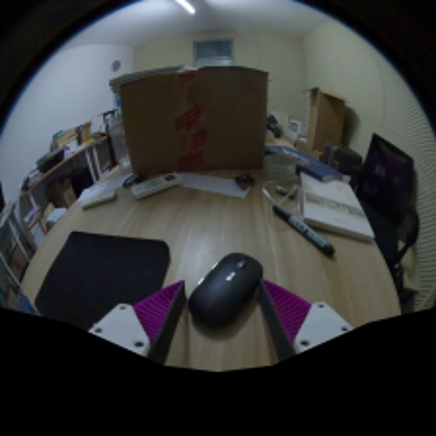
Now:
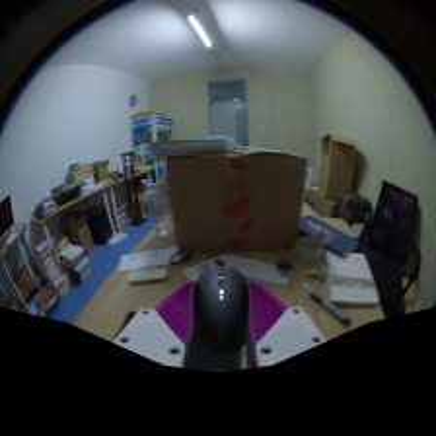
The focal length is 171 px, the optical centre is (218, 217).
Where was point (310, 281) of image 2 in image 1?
[276, 197]
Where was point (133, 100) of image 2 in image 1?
[116, 65]
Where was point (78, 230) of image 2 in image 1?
[63, 193]
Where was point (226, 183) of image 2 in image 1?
[176, 96]
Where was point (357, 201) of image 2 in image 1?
[346, 153]
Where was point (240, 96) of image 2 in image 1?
[227, 53]
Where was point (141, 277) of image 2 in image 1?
[91, 200]
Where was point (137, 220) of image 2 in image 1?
hidden
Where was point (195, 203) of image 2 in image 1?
[146, 120]
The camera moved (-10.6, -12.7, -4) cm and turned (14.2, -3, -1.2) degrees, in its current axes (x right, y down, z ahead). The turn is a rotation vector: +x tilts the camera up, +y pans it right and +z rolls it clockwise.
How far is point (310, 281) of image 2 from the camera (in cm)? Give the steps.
Same point in image 1: (276, 197)
Lens distortion: too large to triangulate
Depth by eye ≈ 39.8 cm
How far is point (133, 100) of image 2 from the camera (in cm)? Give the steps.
Same point in image 1: (116, 65)
Lens distortion: too large to triangulate
Depth by eye ≈ 271.8 cm
